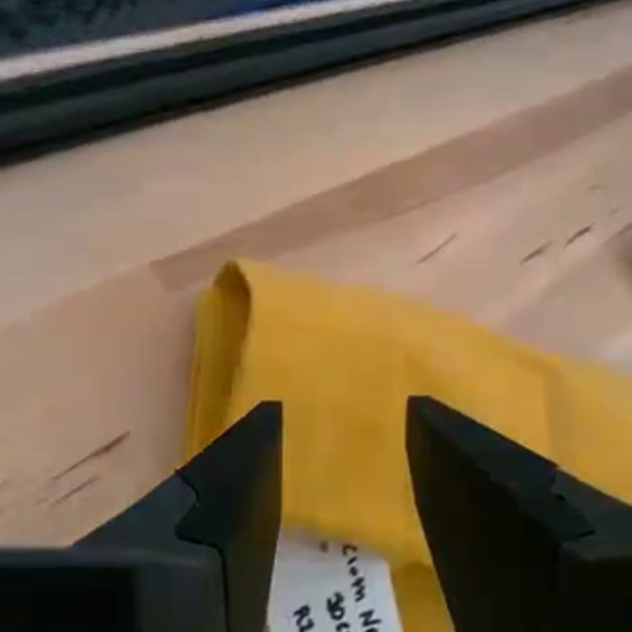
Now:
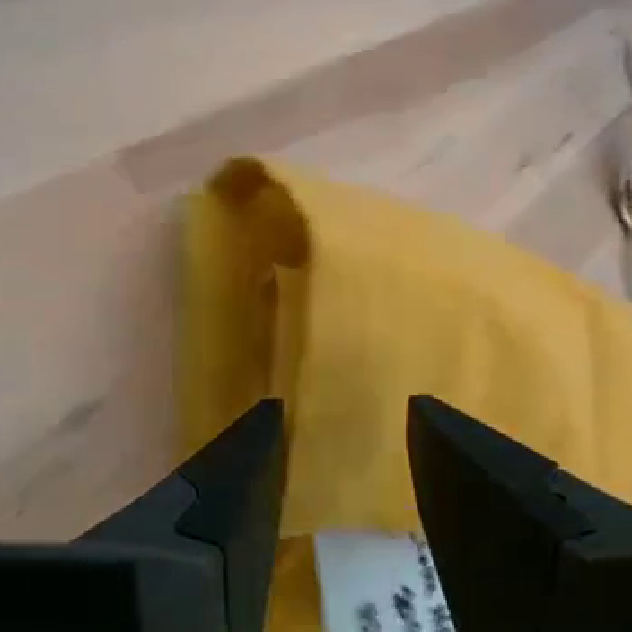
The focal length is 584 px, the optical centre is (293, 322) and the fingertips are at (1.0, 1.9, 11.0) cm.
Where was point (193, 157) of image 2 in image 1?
[208, 265]
